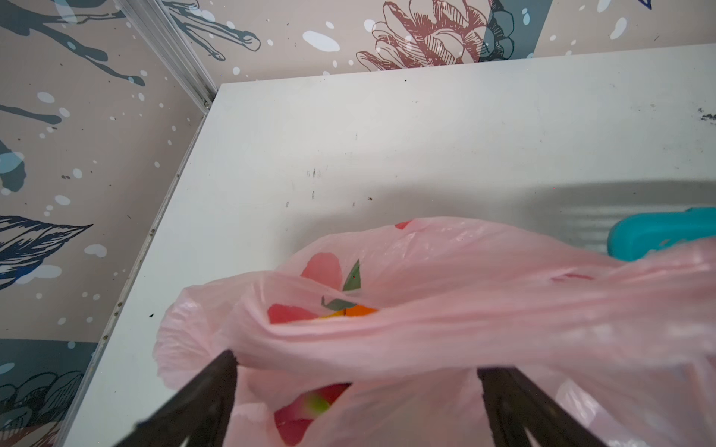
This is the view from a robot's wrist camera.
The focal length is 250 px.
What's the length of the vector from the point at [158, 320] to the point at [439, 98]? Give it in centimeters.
50.8 cm

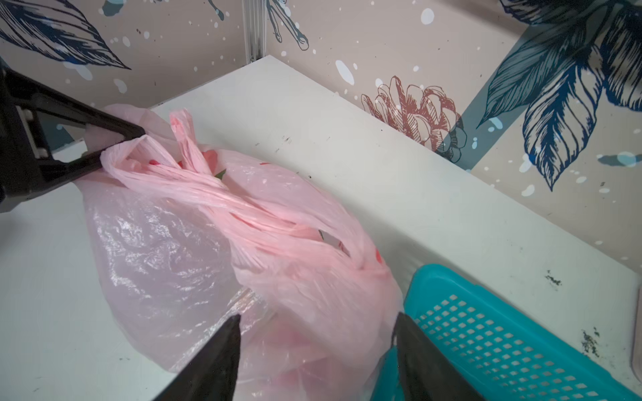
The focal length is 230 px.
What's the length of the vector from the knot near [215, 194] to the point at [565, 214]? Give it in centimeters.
66.3 cm

